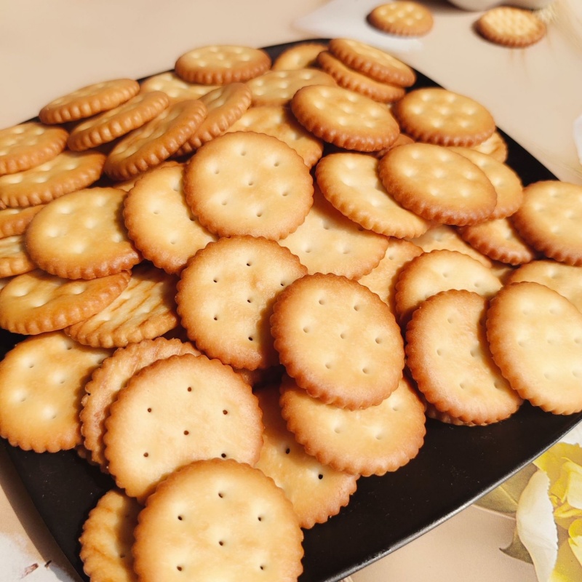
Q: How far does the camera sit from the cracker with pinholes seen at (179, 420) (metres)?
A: 0.243 metres.
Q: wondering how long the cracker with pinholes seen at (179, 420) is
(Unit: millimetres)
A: 47 millimetres.
